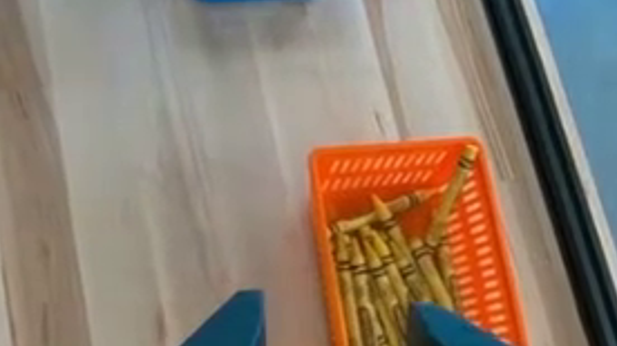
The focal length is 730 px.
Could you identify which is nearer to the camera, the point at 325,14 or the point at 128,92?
the point at 128,92

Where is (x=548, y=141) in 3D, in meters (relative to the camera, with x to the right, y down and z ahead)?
(0.169, -0.022, 0.519)

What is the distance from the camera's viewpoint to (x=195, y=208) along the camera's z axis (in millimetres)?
455

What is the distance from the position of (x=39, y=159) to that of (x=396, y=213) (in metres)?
0.228

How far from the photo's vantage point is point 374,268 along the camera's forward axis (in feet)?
1.490

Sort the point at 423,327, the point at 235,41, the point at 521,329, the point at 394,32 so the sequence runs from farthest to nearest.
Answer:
the point at 394,32 > the point at 235,41 > the point at 521,329 > the point at 423,327

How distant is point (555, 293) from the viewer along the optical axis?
19.65 inches

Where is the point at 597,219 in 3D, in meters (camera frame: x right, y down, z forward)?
(0.205, 0.034, 0.519)

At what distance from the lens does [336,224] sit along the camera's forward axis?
1.520 feet

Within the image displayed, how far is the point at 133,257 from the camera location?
43.5 cm

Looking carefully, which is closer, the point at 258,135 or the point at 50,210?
the point at 50,210

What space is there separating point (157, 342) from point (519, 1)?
358 mm

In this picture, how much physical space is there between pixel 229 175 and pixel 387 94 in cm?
13.0

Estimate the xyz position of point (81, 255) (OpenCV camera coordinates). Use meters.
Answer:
(-0.136, 0.050, 0.428)

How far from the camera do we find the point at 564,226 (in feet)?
1.656

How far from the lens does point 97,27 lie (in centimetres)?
47.6

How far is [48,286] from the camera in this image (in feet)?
1.371

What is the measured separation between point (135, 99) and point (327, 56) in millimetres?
137

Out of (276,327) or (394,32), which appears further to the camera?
(394,32)

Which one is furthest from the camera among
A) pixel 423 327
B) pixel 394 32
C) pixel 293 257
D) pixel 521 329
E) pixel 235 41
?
pixel 394 32

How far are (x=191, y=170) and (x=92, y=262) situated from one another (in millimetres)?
84

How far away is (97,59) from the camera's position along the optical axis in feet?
1.540

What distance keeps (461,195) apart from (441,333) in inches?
15.07
